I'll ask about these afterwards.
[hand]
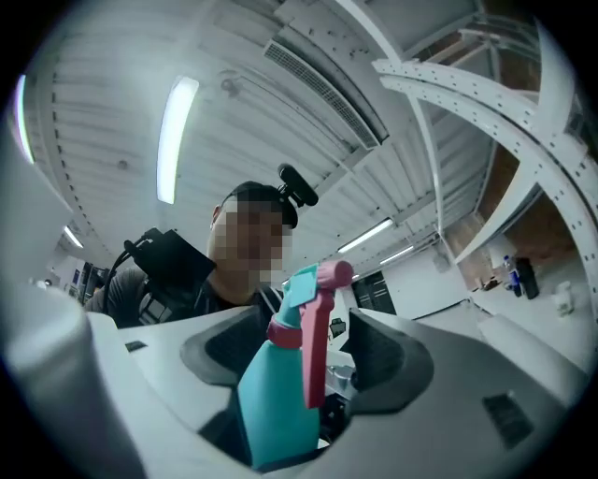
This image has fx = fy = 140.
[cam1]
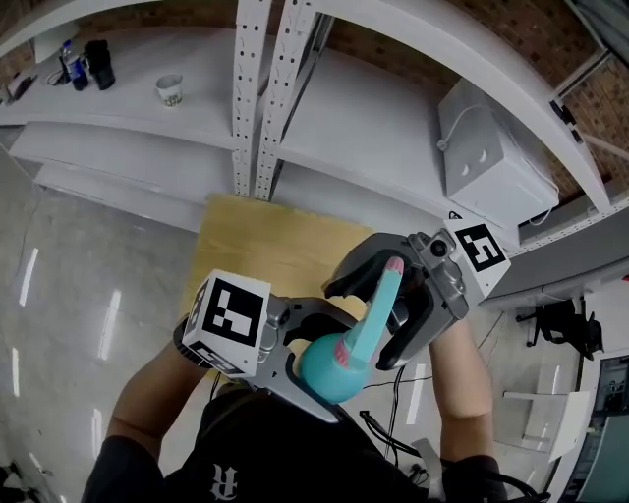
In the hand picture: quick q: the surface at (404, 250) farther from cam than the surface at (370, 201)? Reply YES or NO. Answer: YES
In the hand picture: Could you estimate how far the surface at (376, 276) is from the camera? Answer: 5.8 m
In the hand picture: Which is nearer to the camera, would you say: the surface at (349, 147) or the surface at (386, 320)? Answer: The surface at (386, 320)
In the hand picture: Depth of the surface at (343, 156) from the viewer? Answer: 1.6 m
